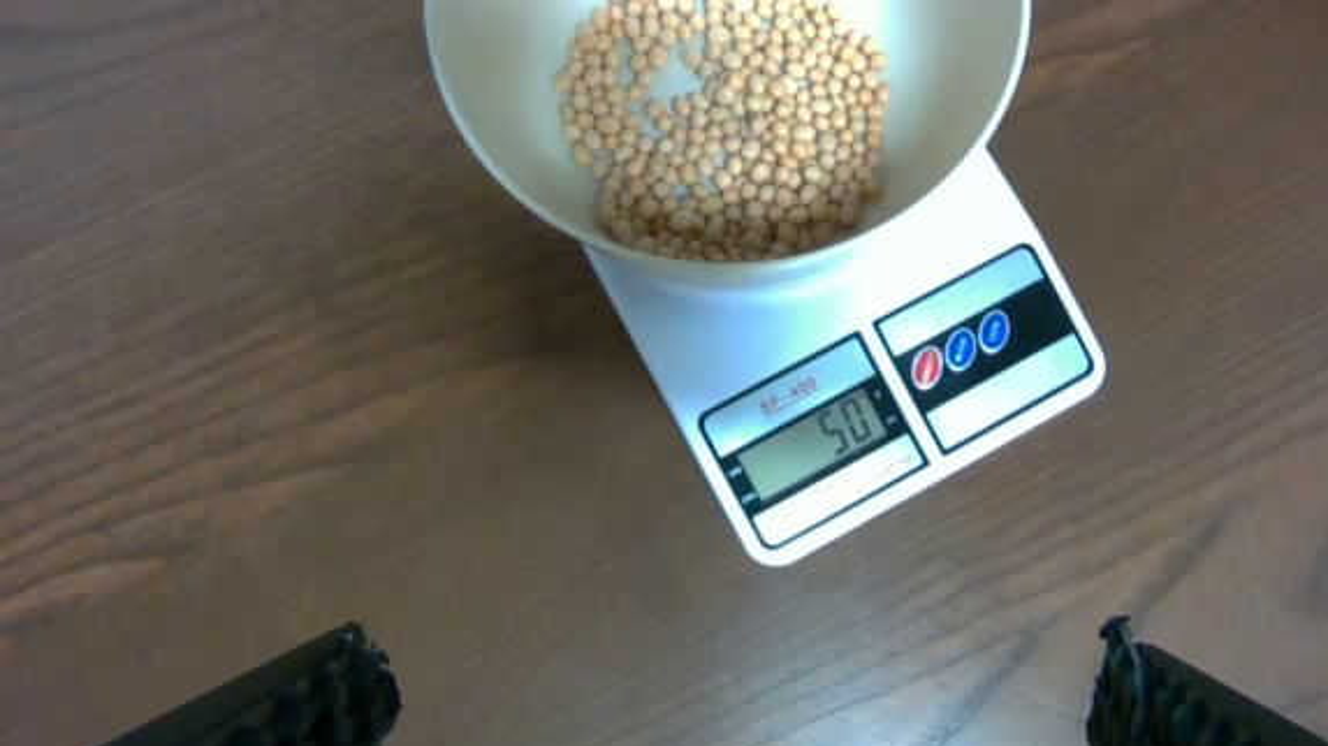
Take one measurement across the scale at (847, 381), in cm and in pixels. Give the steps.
Physical size ≈ 15.1 cm
Opposite edges: (675, 414), (1033, 223)
Size in the image = √((1033 - 675)² + (414 - 223)²) = 406 px
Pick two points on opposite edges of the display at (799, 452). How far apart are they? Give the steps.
Physical size ≈ 5.1 cm
Opposite edges: (749, 479), (874, 413)
Size in the image = √((874 - 749)² + (479 - 413)²) = 141 px
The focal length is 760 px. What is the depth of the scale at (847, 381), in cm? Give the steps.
Distance = focal length × physical size / size in the image = 760 × 15.1 / 406 = 28.3 cm
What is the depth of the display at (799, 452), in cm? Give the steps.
Distance = focal length × physical size / size in the image = 760 × 5.1 / 141 = 27.5 cm
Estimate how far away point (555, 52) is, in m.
0.255
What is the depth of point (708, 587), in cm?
28.0
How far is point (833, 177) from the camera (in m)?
0.259
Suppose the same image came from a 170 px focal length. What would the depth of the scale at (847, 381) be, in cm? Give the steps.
Distance = focal length × physical size / size in the image = 170 × 15.1 / 406 = 6.3 cm
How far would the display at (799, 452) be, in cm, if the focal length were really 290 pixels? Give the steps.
Distance = focal length × physical size / size in the image = 290 × 5.1 / 141 = 10.5 cm
